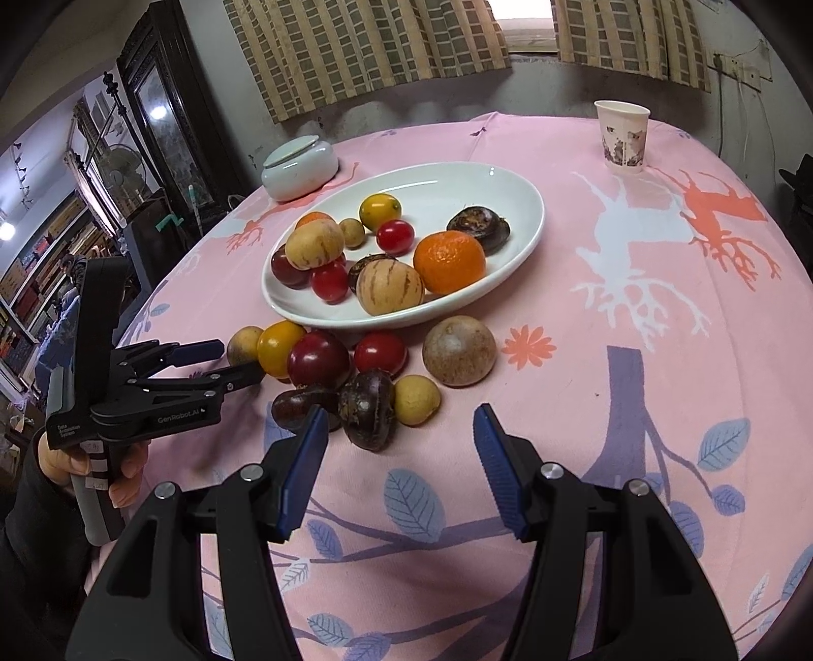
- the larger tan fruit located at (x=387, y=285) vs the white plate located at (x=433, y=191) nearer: the larger tan fruit
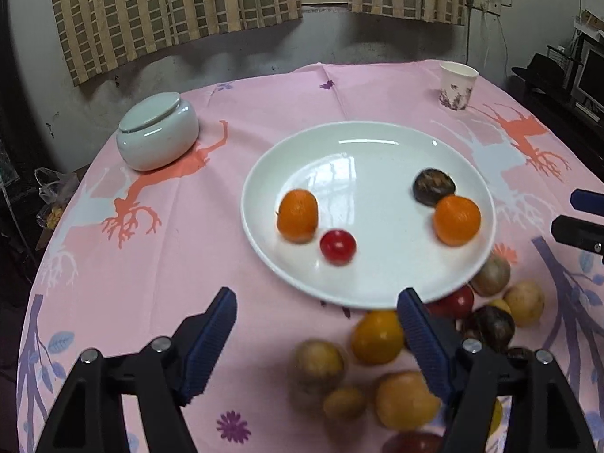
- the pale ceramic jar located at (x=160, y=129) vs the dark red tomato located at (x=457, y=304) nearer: the dark red tomato
